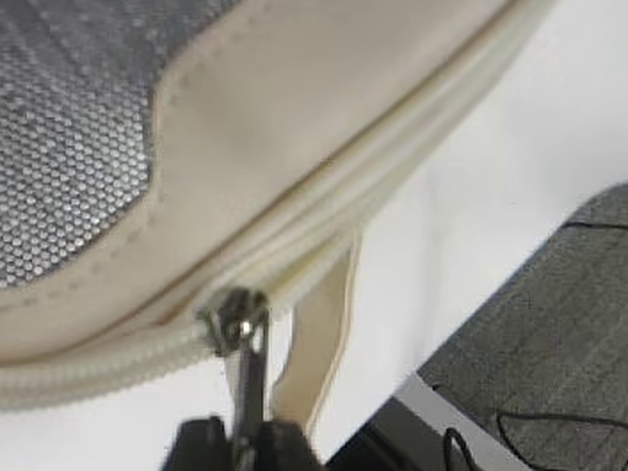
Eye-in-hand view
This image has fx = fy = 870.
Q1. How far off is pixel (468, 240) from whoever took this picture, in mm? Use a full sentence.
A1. Pixel (468, 240) has a depth from the camera of 339 millimeters.

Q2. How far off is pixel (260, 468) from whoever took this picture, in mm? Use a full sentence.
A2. Pixel (260, 468) has a depth from the camera of 103 millimeters.

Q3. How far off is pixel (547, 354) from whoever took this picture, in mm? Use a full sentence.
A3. Pixel (547, 354) has a depth from the camera of 1547 millimeters.

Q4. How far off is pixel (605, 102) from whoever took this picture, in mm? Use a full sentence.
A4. Pixel (605, 102) has a depth from the camera of 358 millimeters.

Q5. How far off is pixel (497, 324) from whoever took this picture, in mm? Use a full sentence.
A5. Pixel (497, 324) has a depth from the camera of 1506 millimeters.

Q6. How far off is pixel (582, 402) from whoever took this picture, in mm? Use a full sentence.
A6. Pixel (582, 402) has a depth from the camera of 1574 millimeters.

